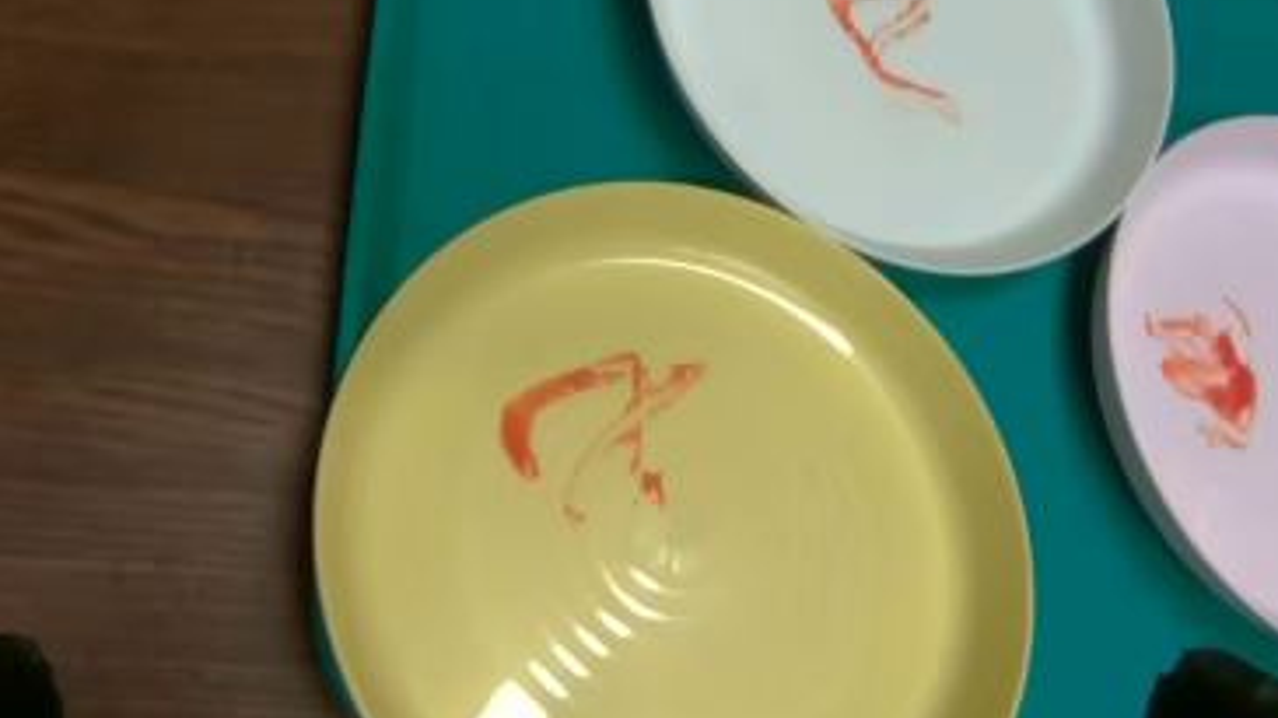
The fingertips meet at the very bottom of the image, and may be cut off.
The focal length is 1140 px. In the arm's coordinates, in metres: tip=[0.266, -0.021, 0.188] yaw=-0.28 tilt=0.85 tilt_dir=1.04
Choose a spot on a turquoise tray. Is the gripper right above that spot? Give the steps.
Turquoise tray: at (519, 103)
Going straight down, the gripper lands at: (386, 714)
Gap right in the picture ≈ 0.029 m
Gap up in the picture ≈ 0.171 m
Picture right, in the arm's axes = (cos(yaw), sin(yaw)) = (cos(-0.28), sin(-0.28)) = (0.961, -0.276)
Picture up, in the arm's axes = (-sin(yaw), cos(yaw)) = (0.276, 0.961)
Move = gap right * picture right + gap up * picture up = 0.029 * (0.961, -0.276) + 0.171 * (0.276, 0.961) = (0.075, 0.156) m
Goal = tip + move = (0.266, -0.021) + (0.075, 0.156) = (0.341, 0.135) m
Length of the move = sqrt(0.075^2 + 0.156^2) = 0.173 m
Lined up (within 0.02 m)? 0.173 >= 0.02, so no
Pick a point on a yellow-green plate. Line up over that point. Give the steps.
Yellow-green plate: at (677, 541)
Going straight down, the gripper lands at: (386, 714)
Gap right in the picture ≈ 0.073 m
Gap up in the picture ≈ 0.043 m
Picture right, in the arm's axes = (cos(yaw), sin(yaw)) = (cos(-0.28), sin(-0.28)) = (0.961, -0.276)
Picture up, in the arm's axes = (-sin(yaw), cos(yaw)) = (0.276, 0.961)
Move = gap right * picture right + gap up * picture up = 0.073 * (0.961, -0.276) + 0.043 * (0.276, 0.961) = (0.082, 0.021) m
Goal = tip + move = (0.266, -0.021) + (0.082, 0.021) = (0.348, 0.000) m
Length of the move = sqrt(0.082^2 + 0.021^2) = 0.085 m
Lined up to begin with (within 0.02 m)? 0.085 >= 0.02, so no
